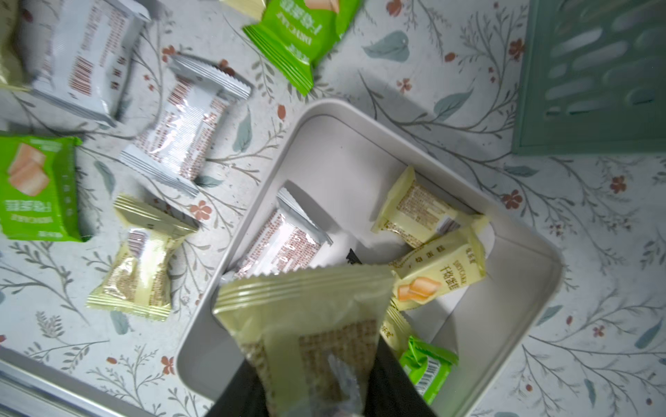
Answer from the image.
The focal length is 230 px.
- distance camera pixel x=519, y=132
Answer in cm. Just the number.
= 18.0
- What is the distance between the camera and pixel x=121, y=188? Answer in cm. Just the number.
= 18.0
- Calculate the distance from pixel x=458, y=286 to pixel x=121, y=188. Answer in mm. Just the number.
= 266
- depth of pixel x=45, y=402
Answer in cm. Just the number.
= 20.4
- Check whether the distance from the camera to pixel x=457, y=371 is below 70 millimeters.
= nope
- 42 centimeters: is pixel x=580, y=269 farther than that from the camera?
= nope
